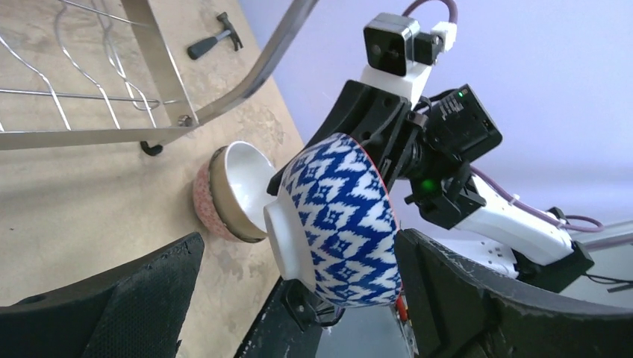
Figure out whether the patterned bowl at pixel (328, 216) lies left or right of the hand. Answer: Right.
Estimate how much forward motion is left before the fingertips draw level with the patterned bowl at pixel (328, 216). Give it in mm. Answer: 16 mm.
